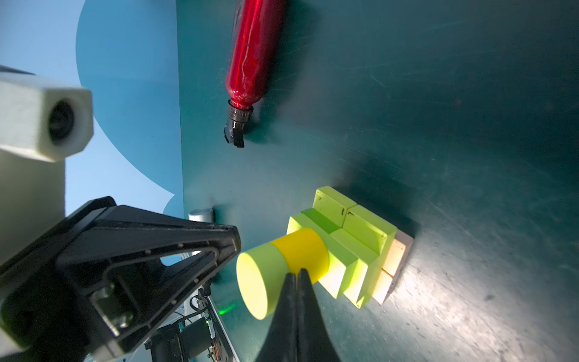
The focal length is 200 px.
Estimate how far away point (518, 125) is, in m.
0.097
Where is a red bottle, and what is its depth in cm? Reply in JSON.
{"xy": [258, 14], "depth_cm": 18.8}
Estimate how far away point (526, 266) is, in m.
0.100
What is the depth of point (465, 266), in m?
0.118
